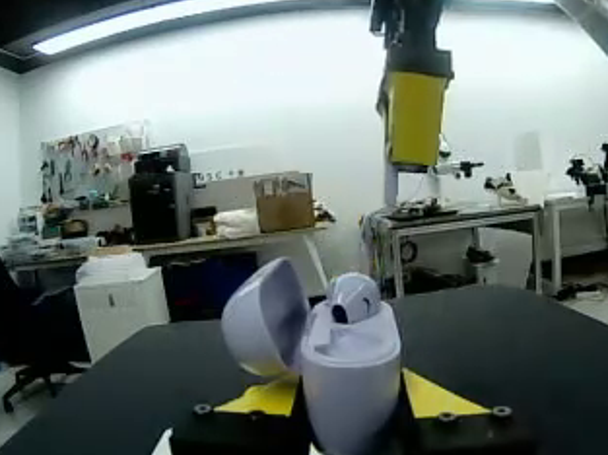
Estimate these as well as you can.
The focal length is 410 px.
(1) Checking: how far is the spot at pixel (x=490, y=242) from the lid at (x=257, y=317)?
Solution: I'd say 124.8 in.
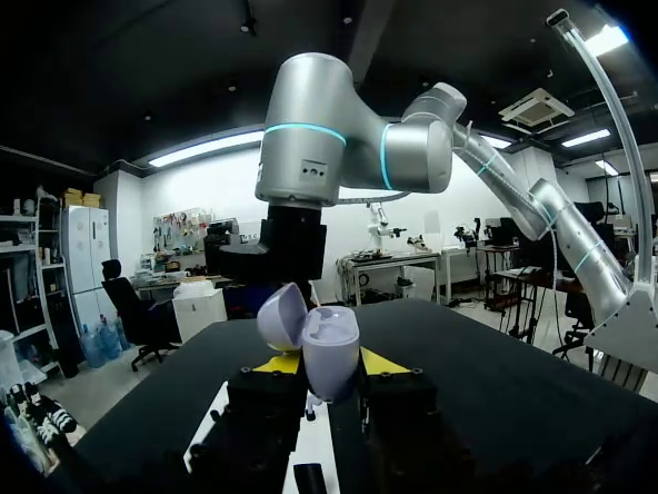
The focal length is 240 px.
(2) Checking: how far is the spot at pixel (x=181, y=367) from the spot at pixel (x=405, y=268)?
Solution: I'd say 122.7 in.
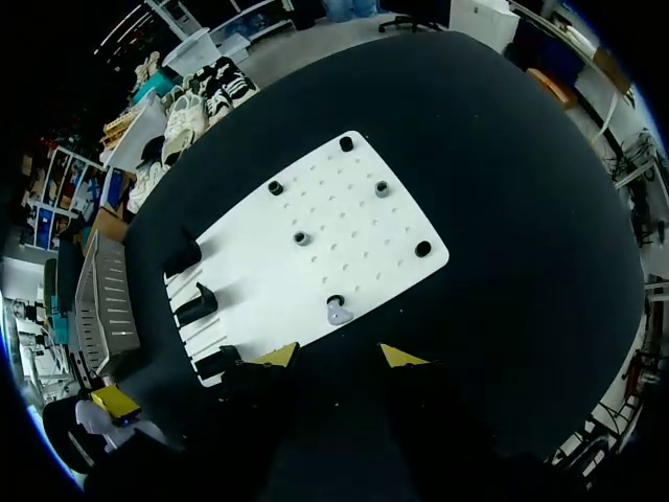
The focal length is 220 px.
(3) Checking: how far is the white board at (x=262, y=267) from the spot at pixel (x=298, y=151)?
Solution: I'd say 5.1 in.
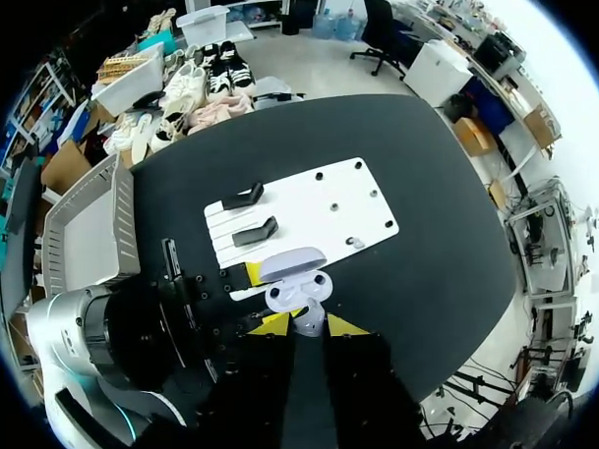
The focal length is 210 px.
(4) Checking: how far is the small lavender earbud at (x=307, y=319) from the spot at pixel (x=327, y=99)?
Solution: I'd say 18.8 in.
